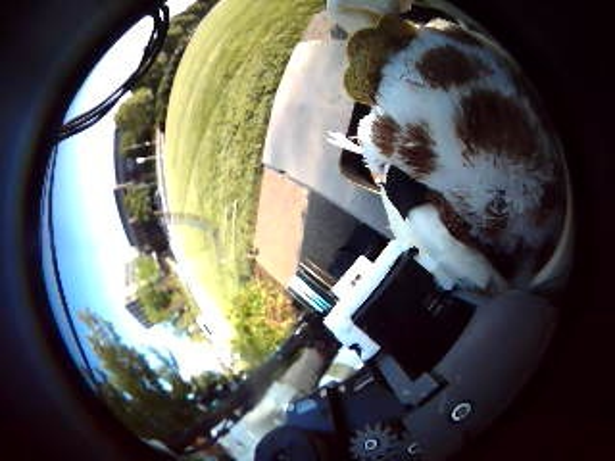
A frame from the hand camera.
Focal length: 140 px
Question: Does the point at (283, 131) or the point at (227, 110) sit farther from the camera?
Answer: point at (227, 110)

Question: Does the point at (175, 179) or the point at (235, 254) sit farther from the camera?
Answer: point at (175, 179)

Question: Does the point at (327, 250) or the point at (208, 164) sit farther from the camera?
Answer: point at (208, 164)

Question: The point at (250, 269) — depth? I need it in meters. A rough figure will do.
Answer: 2.3

